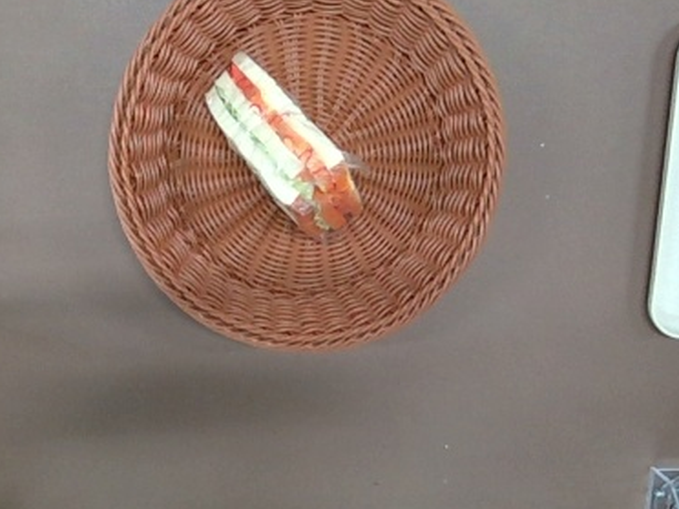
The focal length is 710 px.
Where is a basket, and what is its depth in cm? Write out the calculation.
Pixel: (365, 46)
Endpoints: (110, 148), (502, 148)
Span in the image = 502 − 110 = 392 px
Actual span ≈ 28.8 cm
Distance from the camera = focal length × actual span / span in the image = 710 × 28.8 / 392 = 52.2 cm
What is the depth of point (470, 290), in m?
0.609
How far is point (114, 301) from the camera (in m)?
0.605
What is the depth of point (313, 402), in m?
0.633
